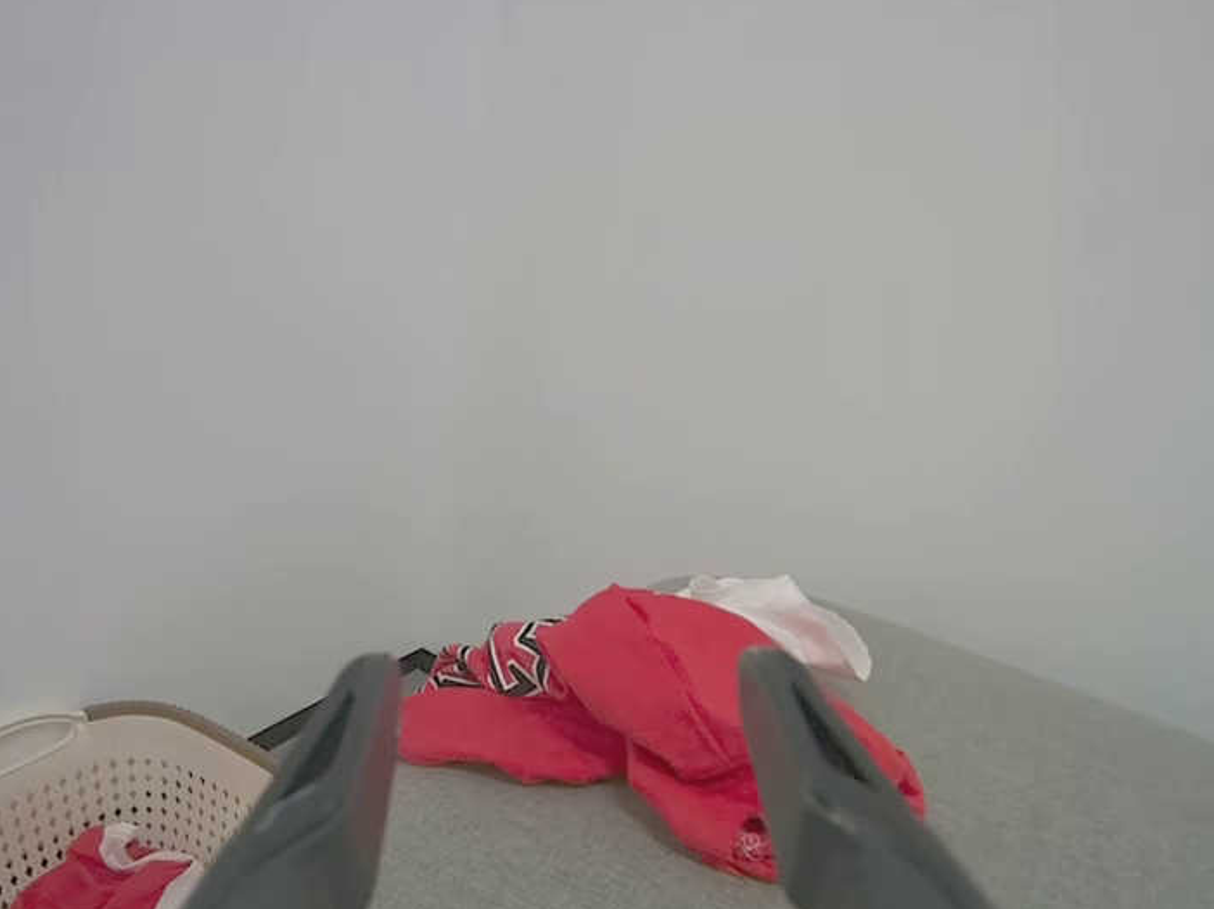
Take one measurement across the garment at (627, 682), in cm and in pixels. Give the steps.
True size ≈ 8.5 cm
Endpoints: (593, 782), (658, 595)
Size in pixels = √((658 − 593)² + (782 − 595)²) = 198 px
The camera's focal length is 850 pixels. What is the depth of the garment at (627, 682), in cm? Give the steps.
Depth = focal length × true size ÷ size in pixels = 850 × 8.5 ÷ 198 = 36.5 cm
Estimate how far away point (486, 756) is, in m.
0.367
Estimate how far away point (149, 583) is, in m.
0.731
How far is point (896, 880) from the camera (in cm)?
6.7
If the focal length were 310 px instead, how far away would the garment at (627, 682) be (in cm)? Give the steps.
Depth = focal length × true size ÷ size in pixels = 310 × 8.5 ÷ 198 = 13.3 cm
